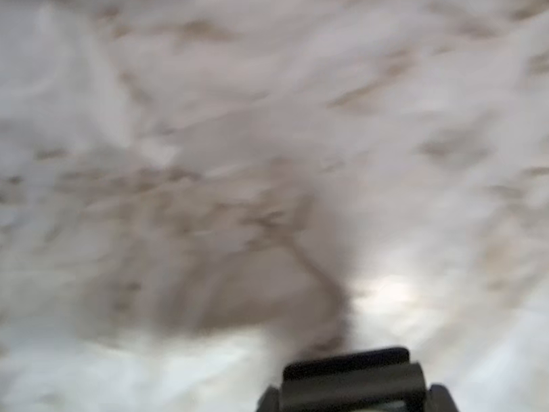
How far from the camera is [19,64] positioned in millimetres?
90

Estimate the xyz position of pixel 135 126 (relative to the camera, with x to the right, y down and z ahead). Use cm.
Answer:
(-2.7, -1.5, 9.7)

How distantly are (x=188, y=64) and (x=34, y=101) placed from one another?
0.093 feet

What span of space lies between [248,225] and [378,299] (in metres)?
0.040

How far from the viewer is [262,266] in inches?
4.39

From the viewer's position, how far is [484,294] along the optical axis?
0.124 meters

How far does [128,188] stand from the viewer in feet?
0.331

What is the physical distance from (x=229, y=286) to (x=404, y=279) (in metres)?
0.045

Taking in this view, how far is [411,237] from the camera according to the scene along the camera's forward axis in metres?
0.114

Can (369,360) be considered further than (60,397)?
No

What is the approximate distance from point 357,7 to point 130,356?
0.294 ft

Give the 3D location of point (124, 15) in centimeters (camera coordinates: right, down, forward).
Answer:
(-2.8, -3.4, 8.9)

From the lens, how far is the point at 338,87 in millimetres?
98

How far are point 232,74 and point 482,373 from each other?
0.109 m

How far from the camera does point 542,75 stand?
0.338 ft

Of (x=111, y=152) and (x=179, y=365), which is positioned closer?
(x=111, y=152)

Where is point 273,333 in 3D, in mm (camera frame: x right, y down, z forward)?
(1, 29, 119)

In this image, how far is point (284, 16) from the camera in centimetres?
9.2

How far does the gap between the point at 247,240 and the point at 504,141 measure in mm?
68

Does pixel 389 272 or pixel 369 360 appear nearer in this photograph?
pixel 369 360

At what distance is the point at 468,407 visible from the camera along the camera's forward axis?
0.138 meters
